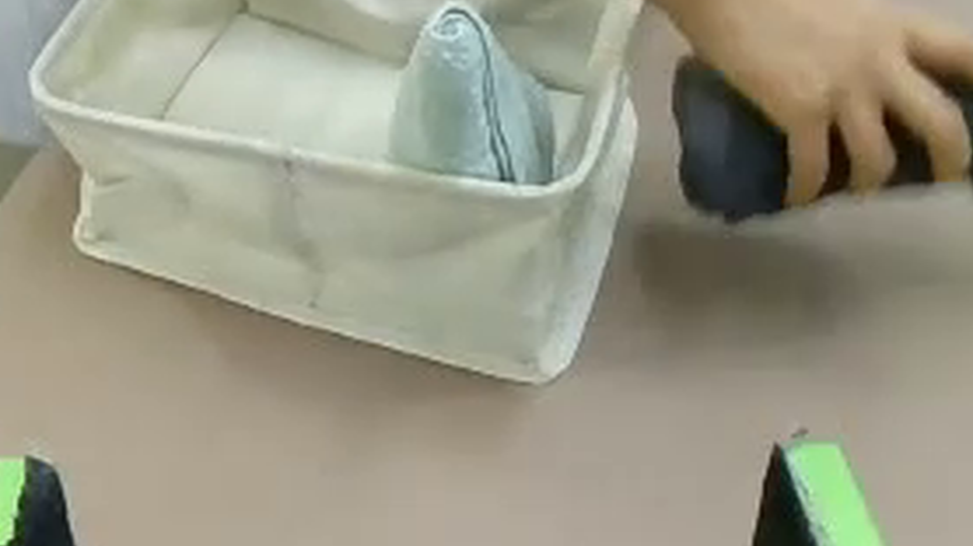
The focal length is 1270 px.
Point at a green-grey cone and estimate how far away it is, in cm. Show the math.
Position in the image: (470, 103)
Endpoints: (468, 178), (492, 29)
Apparent span = sqrt((492 - 468)**2 + (178 - 29)**2) = 151 px
Physical span ~ 6.7 cm
Depth = focal length * physical span / apparent span = 1270 * 6.7 / 151 = 56.4 cm
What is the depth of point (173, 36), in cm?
76.6
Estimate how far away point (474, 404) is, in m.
0.62
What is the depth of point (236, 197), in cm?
60.3
